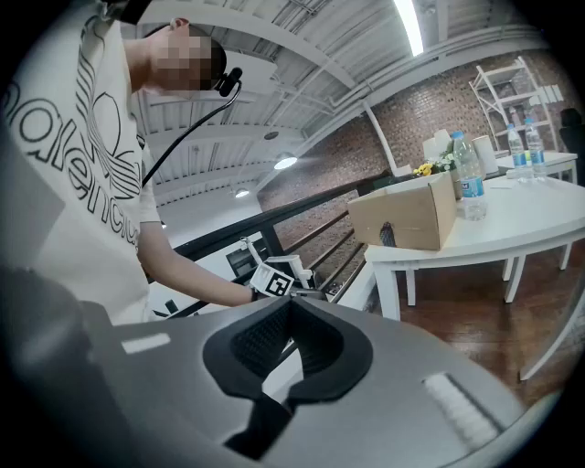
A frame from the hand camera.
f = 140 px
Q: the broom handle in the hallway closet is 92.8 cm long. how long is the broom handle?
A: the broom handle is 92.8 cm long.
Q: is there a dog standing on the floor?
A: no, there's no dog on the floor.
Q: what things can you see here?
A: there's a person in a white t-shirt, a white table, a cardboard box, plastic bottles, yellow flowers, a black railing, a white shelf and a brick wall.
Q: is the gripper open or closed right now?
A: it looks open
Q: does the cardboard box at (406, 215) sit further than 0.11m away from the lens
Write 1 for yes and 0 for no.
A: 1
